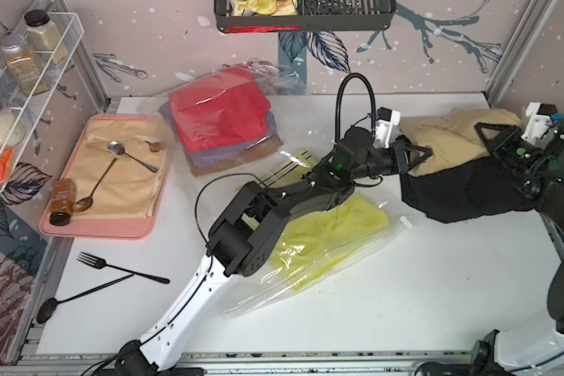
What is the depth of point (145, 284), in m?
0.883
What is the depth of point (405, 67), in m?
1.228
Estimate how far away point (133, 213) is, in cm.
97.1
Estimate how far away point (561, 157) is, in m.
0.694
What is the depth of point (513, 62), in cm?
114.4
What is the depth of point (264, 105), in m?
1.094
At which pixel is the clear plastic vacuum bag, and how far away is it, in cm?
(217, 118), 105.9 cm
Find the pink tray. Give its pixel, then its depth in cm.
(113, 185), 103.3 cm
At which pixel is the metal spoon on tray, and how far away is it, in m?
(119, 150), 1.095 m
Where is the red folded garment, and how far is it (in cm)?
(224, 107), 107.6 cm
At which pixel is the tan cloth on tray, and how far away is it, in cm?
(121, 164), 107.8 cm
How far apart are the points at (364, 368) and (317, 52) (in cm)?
79.4
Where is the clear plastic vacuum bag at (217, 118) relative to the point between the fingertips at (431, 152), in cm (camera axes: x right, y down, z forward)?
-49.3, -7.8, 16.1
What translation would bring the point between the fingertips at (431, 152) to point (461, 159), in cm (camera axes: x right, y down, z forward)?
6.2, 1.5, -1.1
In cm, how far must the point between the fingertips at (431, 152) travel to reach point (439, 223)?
18.1
